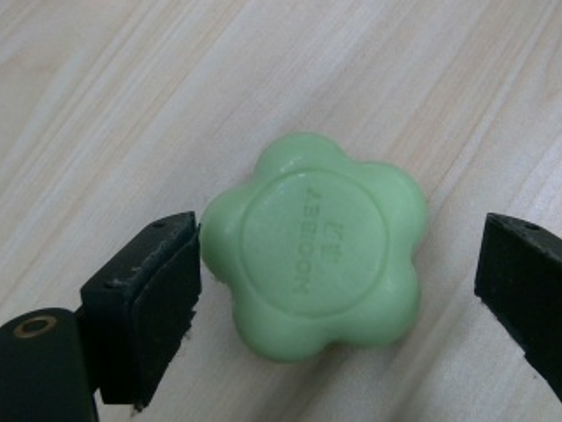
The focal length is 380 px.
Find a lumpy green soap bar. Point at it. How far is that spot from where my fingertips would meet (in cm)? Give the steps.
Where the fingertips would meet: pixel (340, 233), depth ≈ 11.2 cm
Lumpy green soap bar: pixel (311, 232), depth ≈ 9.8 cm
Forward = object depth - fingertip depth = 9.8 - 11.2 = -1.4 cm
Right of the fingertips ≈ -0.9 cm
Down from the fingertips ≈ -0.1 cm
Total distance = sqrt(forward^2 + right^2 + down^2) = sqrt((-1.4)^2 + (-0.9)^2 + (-0.1)^2) = 1.7 cm
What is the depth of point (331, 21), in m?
0.15
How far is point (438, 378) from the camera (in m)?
0.12
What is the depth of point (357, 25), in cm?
14.8
